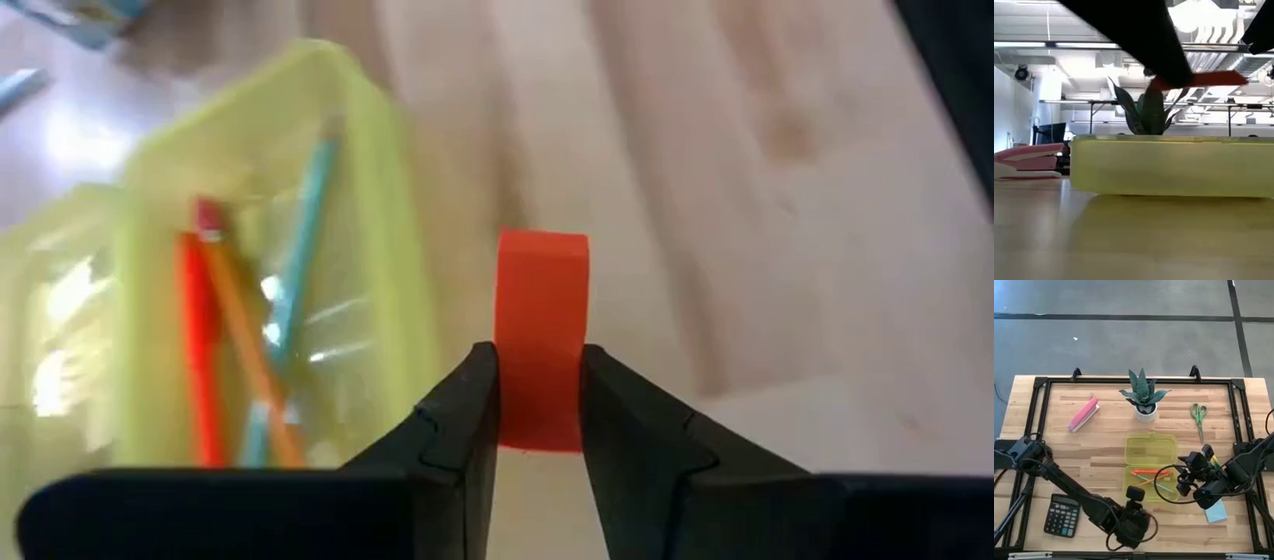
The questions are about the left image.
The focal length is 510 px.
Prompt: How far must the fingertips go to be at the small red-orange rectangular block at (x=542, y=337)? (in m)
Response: 0.013 meters

